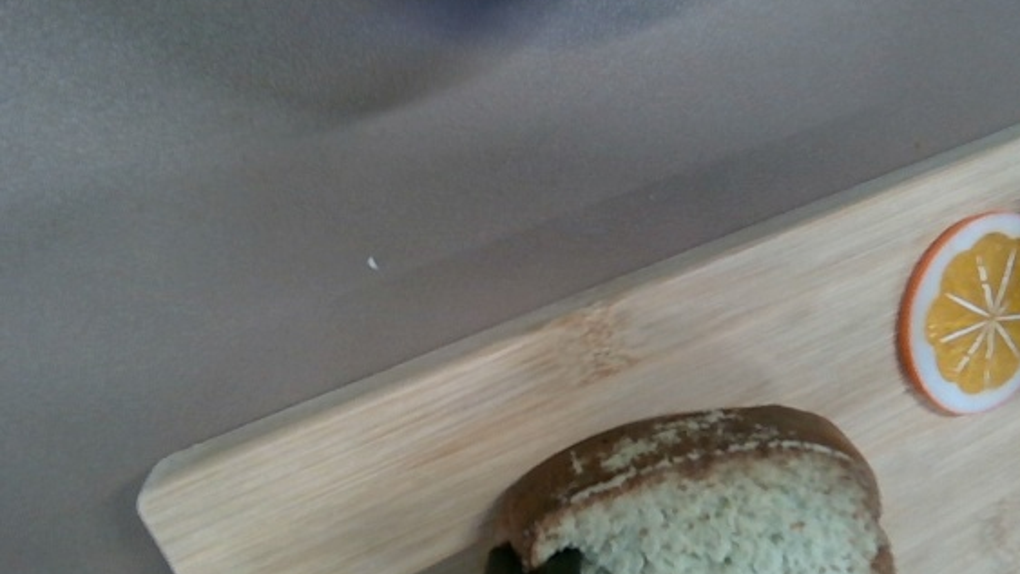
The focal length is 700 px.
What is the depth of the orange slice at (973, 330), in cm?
19.6
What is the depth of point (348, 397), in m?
0.150
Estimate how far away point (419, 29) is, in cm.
14.6
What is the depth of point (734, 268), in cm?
17.0
